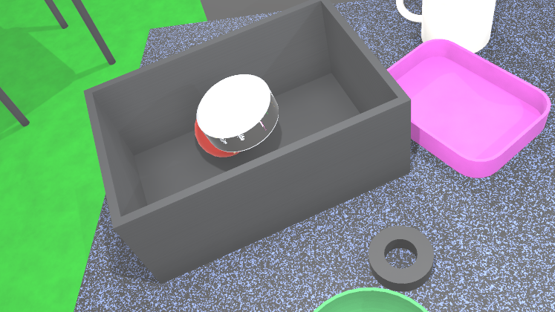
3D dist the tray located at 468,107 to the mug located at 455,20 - 11 cm
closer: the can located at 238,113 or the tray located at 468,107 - The can
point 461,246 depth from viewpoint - 53 cm
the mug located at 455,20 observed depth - 65 cm
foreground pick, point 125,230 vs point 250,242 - Point 125,230
